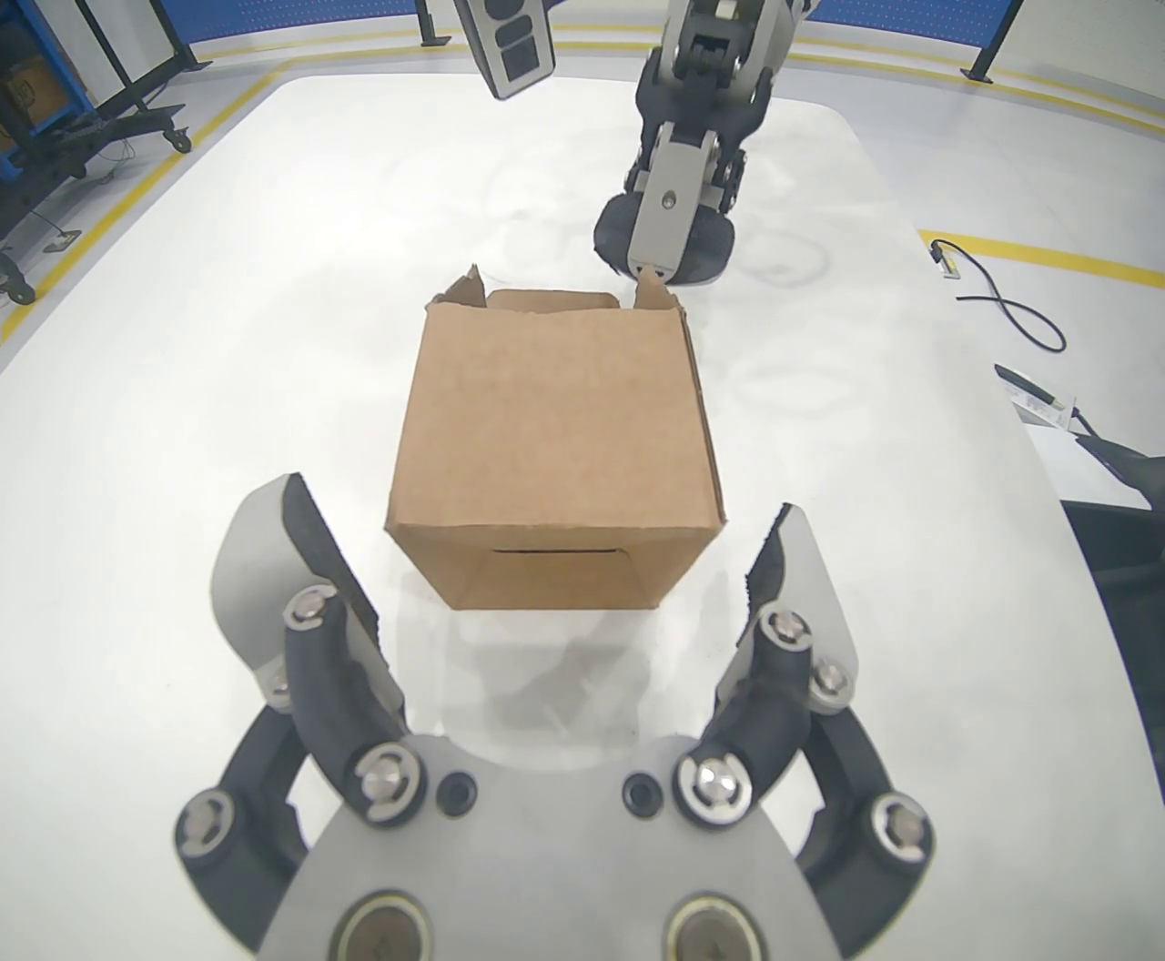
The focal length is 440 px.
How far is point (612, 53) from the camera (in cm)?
210.8
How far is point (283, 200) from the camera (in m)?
0.317
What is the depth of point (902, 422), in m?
0.220
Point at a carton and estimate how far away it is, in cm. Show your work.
Location: (554, 456)
Opposite edges: (398, 449), (713, 449)
Apparent span = 713 - 398 = 315 px
Physical span ~ 8.1 cm
Distance from the camera = focal length * physical span / apparent span = 440 * 8.1 / 315 = 11.3 cm
